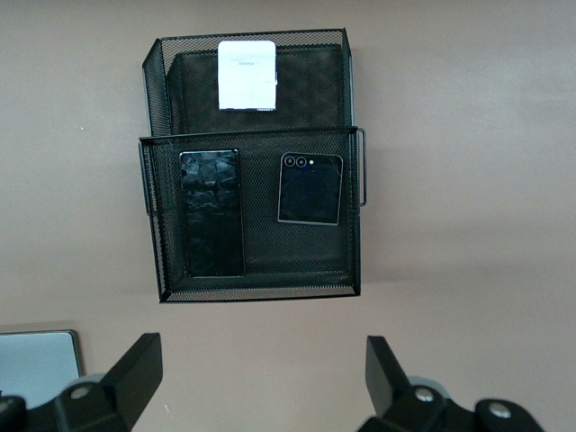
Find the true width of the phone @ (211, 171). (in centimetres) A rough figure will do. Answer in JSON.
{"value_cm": 7}

